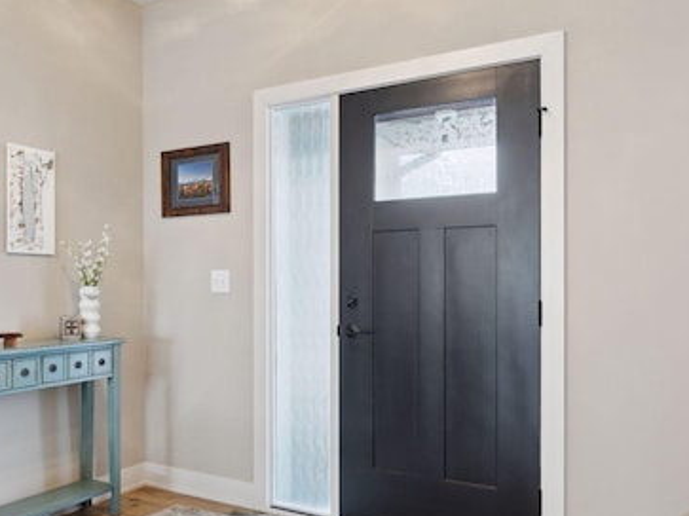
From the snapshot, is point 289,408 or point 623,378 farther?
point 289,408

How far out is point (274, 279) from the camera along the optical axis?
3.38 m

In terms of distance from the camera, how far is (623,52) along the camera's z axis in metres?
2.63

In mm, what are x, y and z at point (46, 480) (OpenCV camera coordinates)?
(-1514, 1132, 3120)

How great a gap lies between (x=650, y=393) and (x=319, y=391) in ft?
4.83

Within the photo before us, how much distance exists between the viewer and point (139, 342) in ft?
12.2

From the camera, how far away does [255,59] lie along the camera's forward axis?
347cm

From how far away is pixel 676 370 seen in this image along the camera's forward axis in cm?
249

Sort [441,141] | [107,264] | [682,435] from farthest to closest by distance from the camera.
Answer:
[107,264] → [441,141] → [682,435]

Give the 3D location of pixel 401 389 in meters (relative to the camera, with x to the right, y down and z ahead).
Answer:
(0.25, 0.61, 2.99)

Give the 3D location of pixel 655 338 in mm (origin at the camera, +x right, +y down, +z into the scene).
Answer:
(1150, 306, 2532)

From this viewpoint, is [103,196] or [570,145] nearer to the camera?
[570,145]

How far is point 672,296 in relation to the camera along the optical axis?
8.23 feet

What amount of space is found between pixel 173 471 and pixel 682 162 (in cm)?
292

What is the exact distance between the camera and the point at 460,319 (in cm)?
286

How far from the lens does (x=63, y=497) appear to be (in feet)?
9.70

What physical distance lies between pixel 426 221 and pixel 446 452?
40.3 inches

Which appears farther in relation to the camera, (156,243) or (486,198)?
(156,243)

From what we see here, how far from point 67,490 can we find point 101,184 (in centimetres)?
163

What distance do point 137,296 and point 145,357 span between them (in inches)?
14.4

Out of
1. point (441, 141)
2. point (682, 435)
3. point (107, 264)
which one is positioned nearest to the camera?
point (682, 435)

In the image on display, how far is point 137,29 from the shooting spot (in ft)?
12.6

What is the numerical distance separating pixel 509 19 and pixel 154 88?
2044 millimetres
